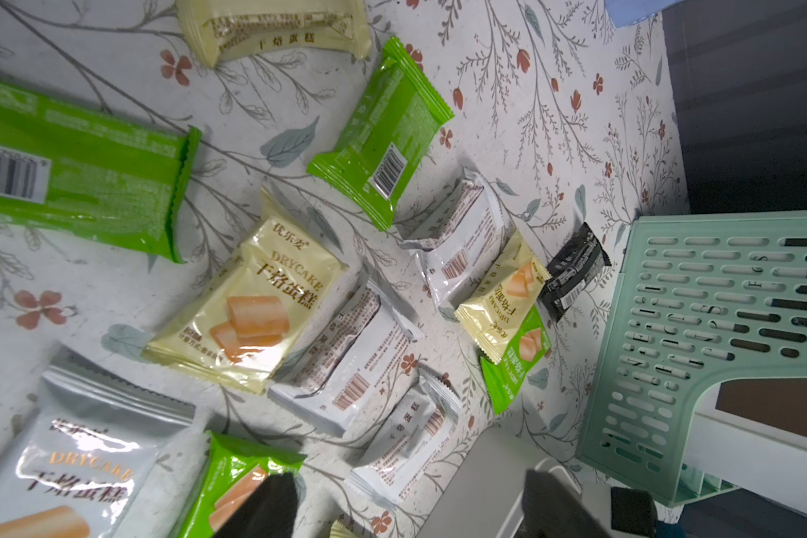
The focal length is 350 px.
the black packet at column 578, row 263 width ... 3.6 cm.
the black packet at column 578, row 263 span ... 7.4 cm.
